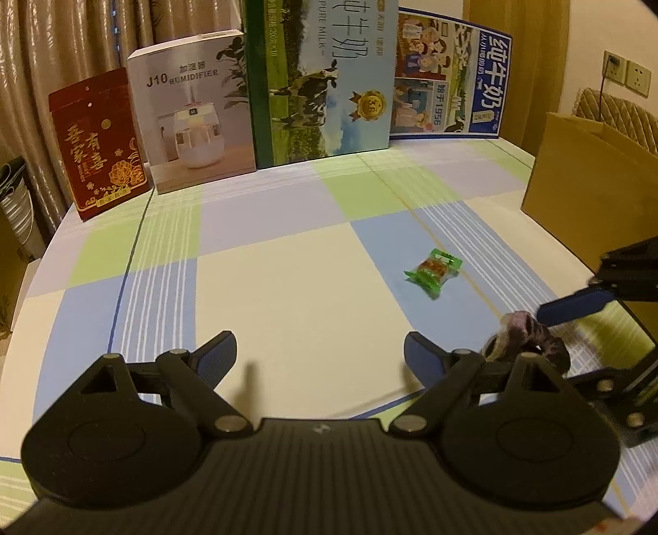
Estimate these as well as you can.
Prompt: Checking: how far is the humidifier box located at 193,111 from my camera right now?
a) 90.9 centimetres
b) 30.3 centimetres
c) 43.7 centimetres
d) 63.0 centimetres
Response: b

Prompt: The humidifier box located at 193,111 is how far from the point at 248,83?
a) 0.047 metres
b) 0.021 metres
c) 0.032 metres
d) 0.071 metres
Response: d

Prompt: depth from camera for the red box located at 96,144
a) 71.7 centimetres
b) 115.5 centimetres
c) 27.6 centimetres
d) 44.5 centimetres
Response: c

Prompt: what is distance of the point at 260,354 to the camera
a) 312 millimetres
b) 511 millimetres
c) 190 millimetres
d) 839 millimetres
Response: c

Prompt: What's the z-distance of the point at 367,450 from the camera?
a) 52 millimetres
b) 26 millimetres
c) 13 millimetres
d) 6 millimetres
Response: a

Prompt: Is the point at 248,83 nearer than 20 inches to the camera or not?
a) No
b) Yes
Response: b

